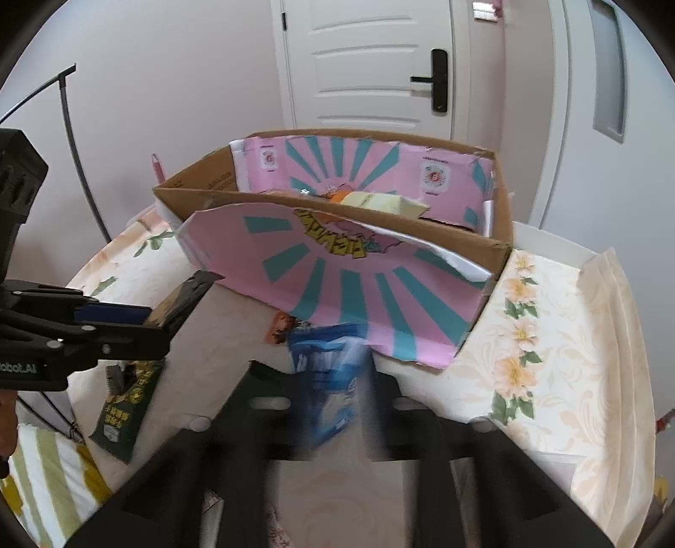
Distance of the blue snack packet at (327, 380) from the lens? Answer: 4.0 inches
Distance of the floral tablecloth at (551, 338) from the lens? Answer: 6.3 inches
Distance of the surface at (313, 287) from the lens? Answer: 6.9 inches
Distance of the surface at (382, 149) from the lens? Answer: 9.7 inches
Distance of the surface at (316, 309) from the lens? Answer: 7.5 inches
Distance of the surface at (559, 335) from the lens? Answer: 6.3 inches
